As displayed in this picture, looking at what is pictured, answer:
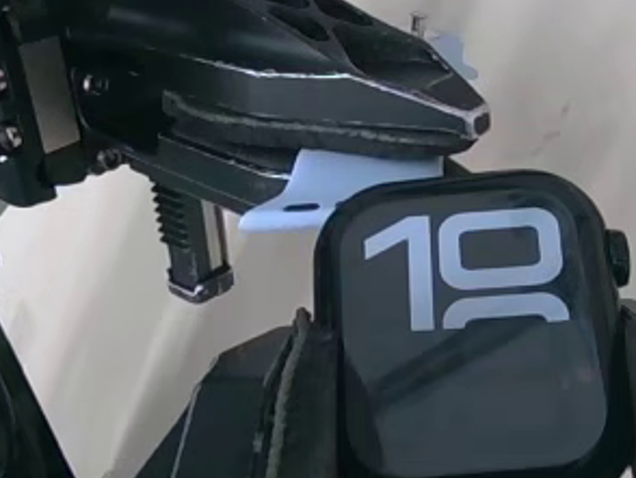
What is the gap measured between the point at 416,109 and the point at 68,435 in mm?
332

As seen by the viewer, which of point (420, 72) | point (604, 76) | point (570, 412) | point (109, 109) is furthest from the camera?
point (604, 76)

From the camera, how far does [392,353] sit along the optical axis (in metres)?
0.094

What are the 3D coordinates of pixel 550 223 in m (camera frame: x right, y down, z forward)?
(0.028, -0.002, 0.099)

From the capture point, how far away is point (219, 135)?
12.8 centimetres

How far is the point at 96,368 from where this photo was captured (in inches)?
15.44

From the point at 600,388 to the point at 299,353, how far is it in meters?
0.033

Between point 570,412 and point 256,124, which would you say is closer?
point 570,412

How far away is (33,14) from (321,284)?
73mm

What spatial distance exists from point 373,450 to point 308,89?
0.049m

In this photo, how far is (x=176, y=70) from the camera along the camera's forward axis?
0.420 ft

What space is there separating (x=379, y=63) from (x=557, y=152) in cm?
10.6

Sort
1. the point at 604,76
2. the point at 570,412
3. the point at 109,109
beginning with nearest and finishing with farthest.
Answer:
the point at 570,412
the point at 109,109
the point at 604,76

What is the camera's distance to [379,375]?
93 mm

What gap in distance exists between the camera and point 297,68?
0.371ft

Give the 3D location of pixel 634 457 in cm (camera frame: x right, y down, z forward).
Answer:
(3.4, 2.4, 8.9)

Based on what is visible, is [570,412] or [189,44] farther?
[189,44]

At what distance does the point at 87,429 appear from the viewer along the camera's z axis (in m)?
0.378

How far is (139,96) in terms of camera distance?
14.1 centimetres

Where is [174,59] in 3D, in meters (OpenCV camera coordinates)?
(-0.021, -0.027, 0.127)

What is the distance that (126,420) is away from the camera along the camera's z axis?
346 millimetres

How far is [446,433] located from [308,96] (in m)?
0.048

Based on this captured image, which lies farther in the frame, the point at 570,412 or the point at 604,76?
the point at 604,76
